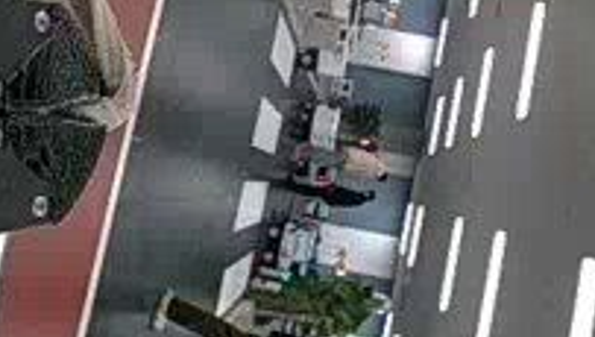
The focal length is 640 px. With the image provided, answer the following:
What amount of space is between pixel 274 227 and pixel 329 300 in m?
1.457

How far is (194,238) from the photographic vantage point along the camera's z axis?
5.093 metres

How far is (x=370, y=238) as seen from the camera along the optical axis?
14041 mm

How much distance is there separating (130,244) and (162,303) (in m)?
1.065

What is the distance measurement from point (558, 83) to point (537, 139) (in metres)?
0.578

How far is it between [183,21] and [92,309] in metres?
1.619

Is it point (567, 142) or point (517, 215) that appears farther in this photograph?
point (517, 215)

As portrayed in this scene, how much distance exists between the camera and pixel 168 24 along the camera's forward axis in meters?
3.405

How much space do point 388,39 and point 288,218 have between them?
4.290 m

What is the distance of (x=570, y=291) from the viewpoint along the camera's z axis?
430.7 centimetres

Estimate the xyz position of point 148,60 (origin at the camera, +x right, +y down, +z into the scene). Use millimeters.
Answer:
(-760, -555, 3227)

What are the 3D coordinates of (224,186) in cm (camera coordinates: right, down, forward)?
(-65.4, 14.7, 577.6)

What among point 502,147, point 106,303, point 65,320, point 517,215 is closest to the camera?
point 65,320

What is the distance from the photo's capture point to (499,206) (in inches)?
265.78

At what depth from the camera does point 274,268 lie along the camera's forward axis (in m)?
9.648

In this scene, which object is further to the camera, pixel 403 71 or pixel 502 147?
pixel 403 71

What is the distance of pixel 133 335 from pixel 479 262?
4.327 metres

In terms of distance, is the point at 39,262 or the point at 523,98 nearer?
the point at 39,262

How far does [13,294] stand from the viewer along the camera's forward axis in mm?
2450

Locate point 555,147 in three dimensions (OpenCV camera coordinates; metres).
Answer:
(2.119, -0.171, 5.163)

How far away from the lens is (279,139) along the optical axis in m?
8.899

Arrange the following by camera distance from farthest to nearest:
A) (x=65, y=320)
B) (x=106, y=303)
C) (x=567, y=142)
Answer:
(x=567, y=142), (x=106, y=303), (x=65, y=320)

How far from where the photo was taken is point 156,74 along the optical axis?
341.9cm
